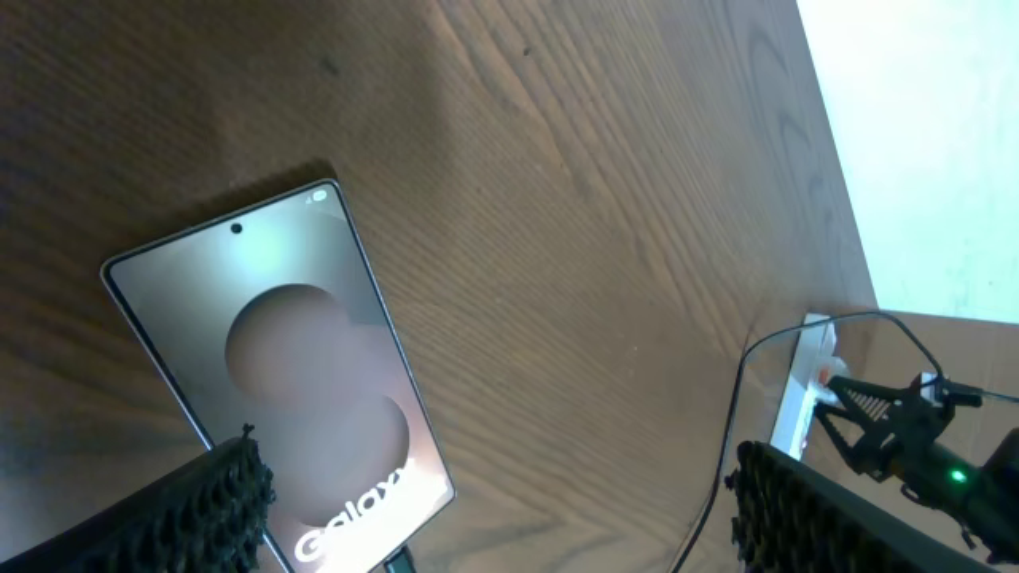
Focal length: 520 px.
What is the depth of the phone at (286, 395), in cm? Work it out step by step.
Real size ≈ 7.7 cm
Edges: (198, 430), (402, 351)
Apparent size = √((402 - 198)² + (430 - 351)²) = 219 px
Depth = focal length × real size / apparent size = 520 × 7.7 / 219 = 18.3 cm
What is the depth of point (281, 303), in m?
0.179
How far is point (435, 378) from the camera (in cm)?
24.5
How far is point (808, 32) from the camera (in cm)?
54.3
